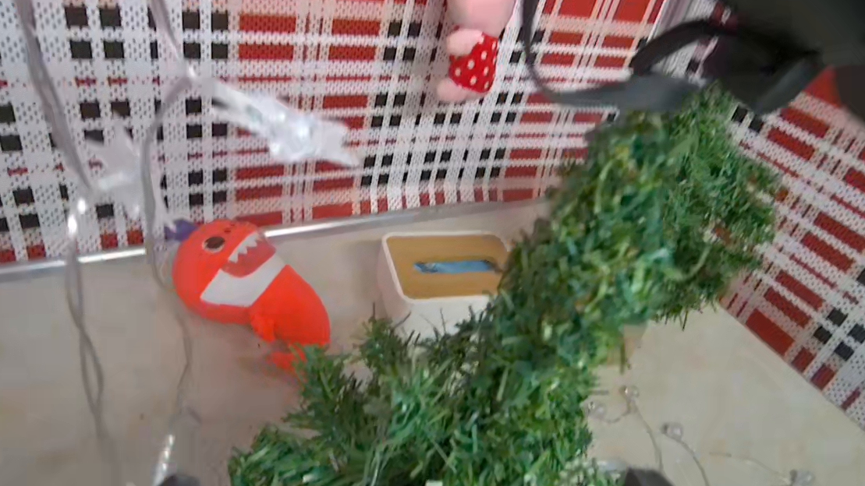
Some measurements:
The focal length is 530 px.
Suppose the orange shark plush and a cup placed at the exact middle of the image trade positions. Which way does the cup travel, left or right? left
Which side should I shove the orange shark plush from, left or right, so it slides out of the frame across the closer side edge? right
